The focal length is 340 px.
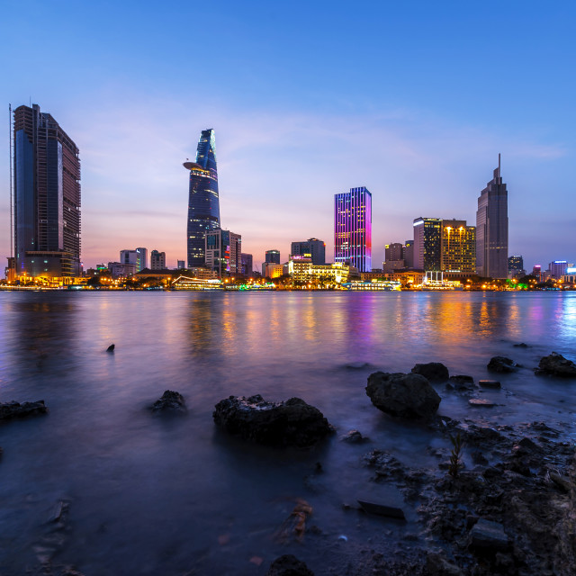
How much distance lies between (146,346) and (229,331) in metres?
8.60

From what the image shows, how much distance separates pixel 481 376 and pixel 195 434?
1089cm

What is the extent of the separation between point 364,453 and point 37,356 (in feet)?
55.6

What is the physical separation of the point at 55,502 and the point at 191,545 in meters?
2.39

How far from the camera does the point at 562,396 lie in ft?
33.1

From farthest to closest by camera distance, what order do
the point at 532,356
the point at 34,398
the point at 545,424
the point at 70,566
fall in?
1. the point at 532,356
2. the point at 34,398
3. the point at 545,424
4. the point at 70,566

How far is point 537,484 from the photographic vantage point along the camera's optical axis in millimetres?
5027

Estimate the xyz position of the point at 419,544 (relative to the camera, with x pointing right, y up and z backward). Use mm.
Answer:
(1546, -3013, -3936)

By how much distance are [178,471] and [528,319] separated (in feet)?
149

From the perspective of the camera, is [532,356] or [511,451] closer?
[511,451]

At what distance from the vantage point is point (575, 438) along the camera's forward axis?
693 centimetres

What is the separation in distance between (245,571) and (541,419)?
7.97m

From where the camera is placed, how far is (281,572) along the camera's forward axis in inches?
133

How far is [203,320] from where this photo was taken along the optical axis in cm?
3719

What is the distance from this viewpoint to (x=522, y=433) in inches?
285

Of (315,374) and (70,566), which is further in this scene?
(315,374)

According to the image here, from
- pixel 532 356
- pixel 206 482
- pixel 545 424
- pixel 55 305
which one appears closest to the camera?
pixel 206 482

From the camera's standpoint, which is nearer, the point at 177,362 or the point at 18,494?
the point at 18,494

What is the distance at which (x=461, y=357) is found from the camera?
16.9 m

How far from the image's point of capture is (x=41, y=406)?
8.67 m

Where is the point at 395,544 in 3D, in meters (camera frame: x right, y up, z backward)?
(1.27, -3.04, -3.97)

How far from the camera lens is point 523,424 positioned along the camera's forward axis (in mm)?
7801

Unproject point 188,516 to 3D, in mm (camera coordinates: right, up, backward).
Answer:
(-1366, -3133, -4609)
